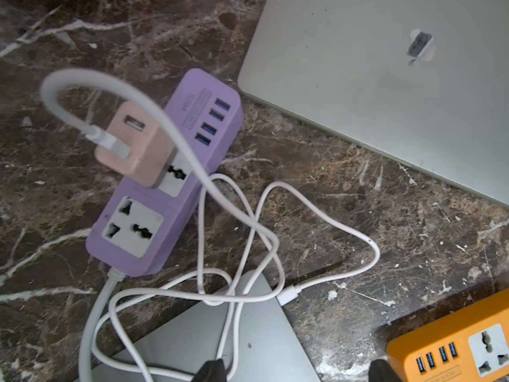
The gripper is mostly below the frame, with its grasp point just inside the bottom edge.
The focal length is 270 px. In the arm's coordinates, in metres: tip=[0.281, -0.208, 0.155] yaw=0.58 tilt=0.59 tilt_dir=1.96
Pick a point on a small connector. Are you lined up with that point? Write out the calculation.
Small connector: at (290, 293)
Going straight down, the gripper lands at: (274, 305)
Offset right in the picture ≈ 0.013 m
Offset up in the picture ≈ 0.009 m
Picture right, in the arm's axes = (cos(yaw), sin(yaw)) = (cos(0.58), sin(0.58)) = (0.836, 0.548)
Picture up, in the arm's axes = (-sin(yaw), cos(yaw)) = (-0.548, 0.836)
Move = offset right × picture right + offset up × picture up = 0.013 × (0.836, 0.548) + 0.009 × (-0.548, 0.836) = (0.006, 0.015) m
New position = tip + move = (0.281, -0.208) + (0.006, 0.015) = (0.287, -0.193) m
Length of the move = √(0.006² + 0.015²) = 0.016 m
Lined up (within 0.02 m)? 0.016 < 0.02, so yes
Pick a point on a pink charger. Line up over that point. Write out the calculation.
Pink charger: at (135, 145)
Going straight down, the gripper lands at: (274, 305)
Offset right in the picture ≈ -0.089 m
Offset up in the picture ≈ 0.104 m
Picture right, in the arm's axes = (cos(yaw), sin(yaw)) = (cos(0.58), sin(0.58)) = (0.836, 0.548)
Picture up, in the arm's axes = (-sin(yaw), cos(yaw)) = (-0.548, 0.836)
Move = offset right × picture right + offset up × picture up = -0.089 × (0.836, 0.548) + 0.104 × (-0.548, 0.836) = (-0.131, 0.038) m
New position = tip + move = (0.281, -0.208) + (-0.131, 0.038) = (0.150, -0.170) m
Length of the move = √((-0.131)² + 0.038²) = 0.136 m
Already lined up (within 0.02 m)? 0.136 ≥ 0.02, so no
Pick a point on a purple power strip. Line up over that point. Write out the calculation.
Purple power strip: at (191, 110)
Going straight down, the gripper lands at: (274, 305)
Offset right in the picture ≈ -0.068 m
Offset up in the picture ≈ 0.148 m
Picture right, in the arm's axes = (cos(yaw), sin(yaw)) = (cos(0.58), sin(0.58)) = (0.836, 0.548)
Picture up, in the arm's axes = (-sin(yaw), cos(yaw)) = (-0.548, 0.836)
Move = offset right × picture right + offset up × picture up = -0.068 × (0.836, 0.548) + 0.148 × (-0.548, 0.836) = (-0.138, 0.086) m
New position = tip + move = (0.281, -0.208) + (-0.138, 0.086) = (0.143, -0.122) m
Length of the move = √((-0.138)² + 0.086²) = 0.163 m
Already lined up (within 0.02 m)? 0.163 ≥ 0.02, so no
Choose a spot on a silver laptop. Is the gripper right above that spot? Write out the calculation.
Silver laptop: at (410, 110)
Going straight down, the gripper lands at: (274, 305)
Offset right in the picture ≈ 0.129 m
Offset up in the picture ≈ 0.168 m
Picture right, in the arm's axes = (cos(yaw), sin(yaw)) = (cos(0.58), sin(0.58)) = (0.836, 0.548)
Picture up, in the arm's axes = (-sin(yaw), cos(yaw)) = (-0.548, 0.836)
Move = offset right × picture right + offset up × picture up = 0.129 × (0.836, 0.548) + 0.168 × (-0.548, 0.836) = (0.016, 0.211) m
New position = tip + move = (0.281, -0.208) + (0.016, 0.211) = (0.297, 0.003) m
Length of the move = √(0.016² + 0.211²) = 0.212 m
Lined up (within 0.02 m)? 0.212 ≥ 0.02, so no
